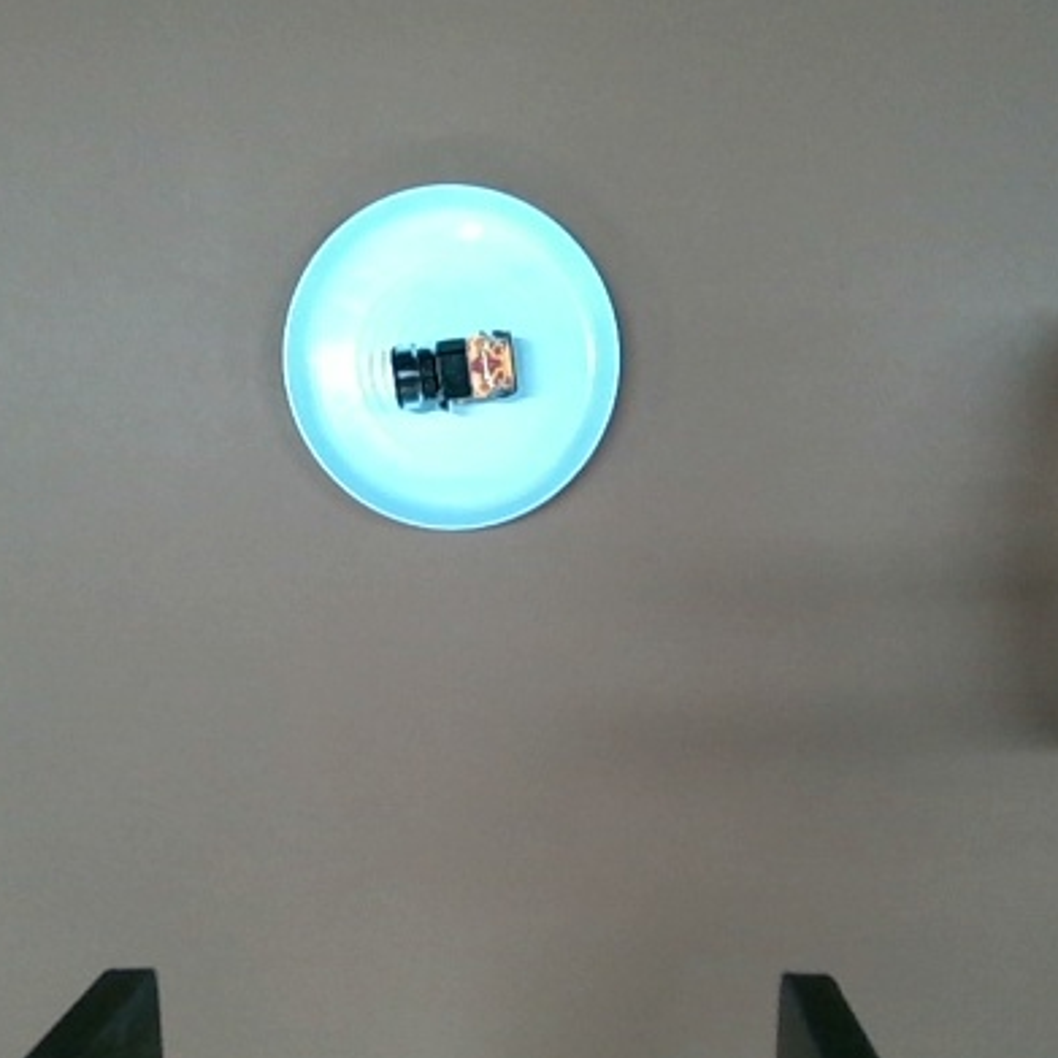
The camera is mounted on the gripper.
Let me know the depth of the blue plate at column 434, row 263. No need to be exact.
58 centimetres.
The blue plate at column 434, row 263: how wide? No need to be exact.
18 centimetres.
